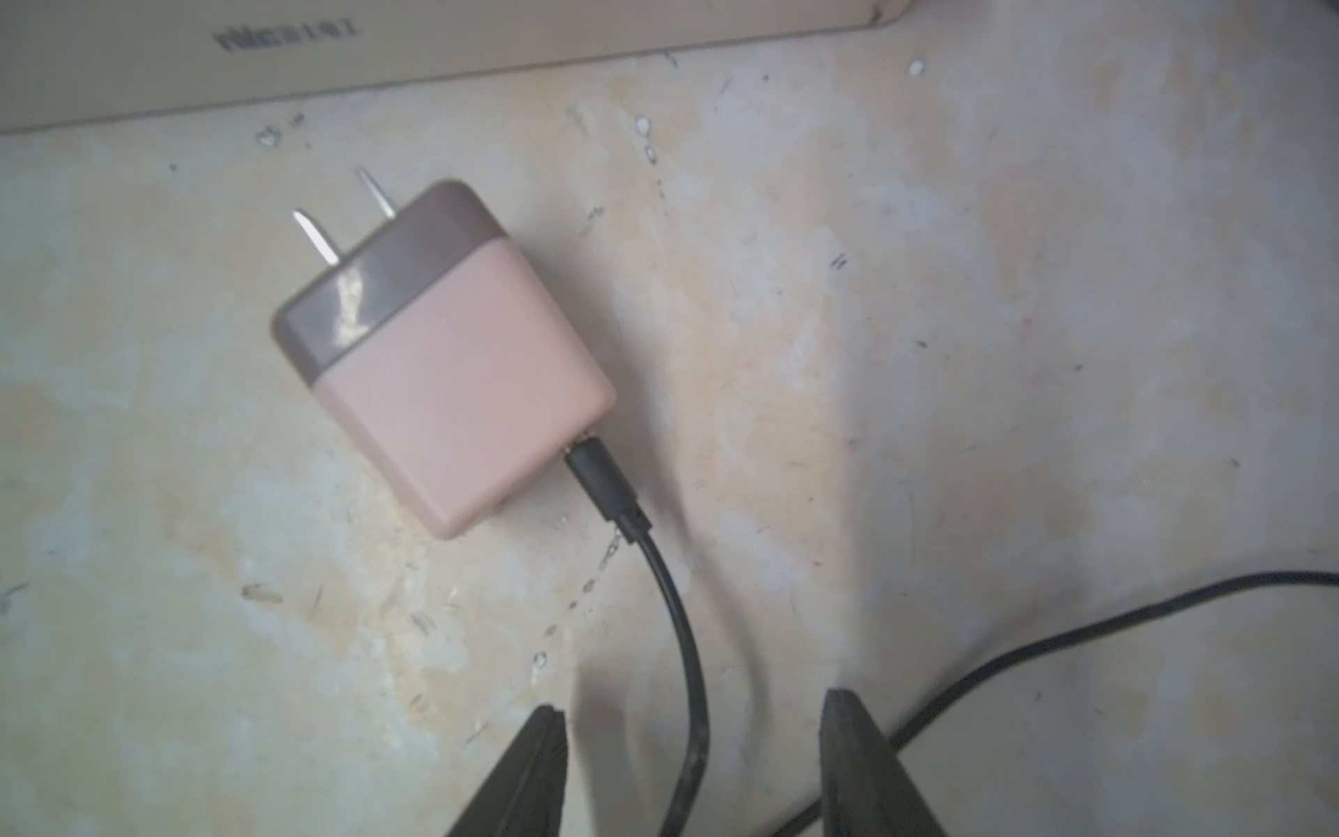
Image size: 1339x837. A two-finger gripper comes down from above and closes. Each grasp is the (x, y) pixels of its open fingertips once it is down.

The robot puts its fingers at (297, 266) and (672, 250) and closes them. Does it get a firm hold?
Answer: No

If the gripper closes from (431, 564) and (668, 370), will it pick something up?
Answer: Yes

